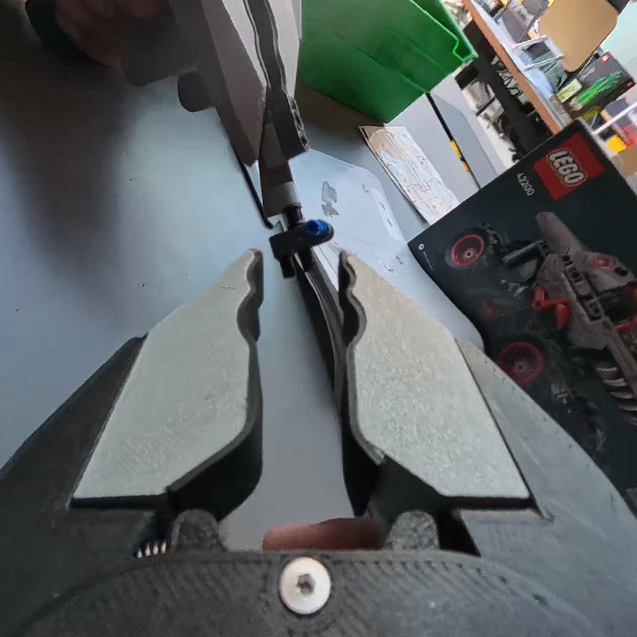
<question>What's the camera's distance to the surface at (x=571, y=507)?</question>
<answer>around 6.6 centimetres</answer>
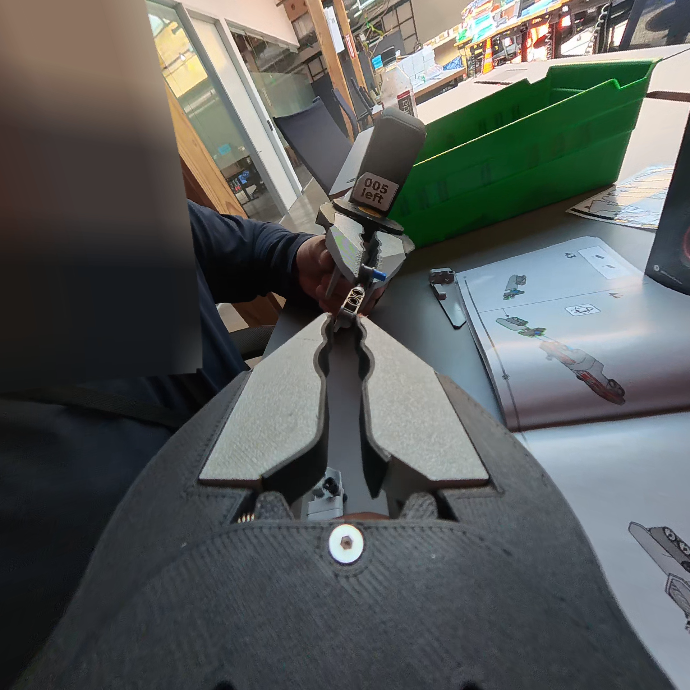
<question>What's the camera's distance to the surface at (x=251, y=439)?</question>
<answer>around 7.3 centimetres</answer>
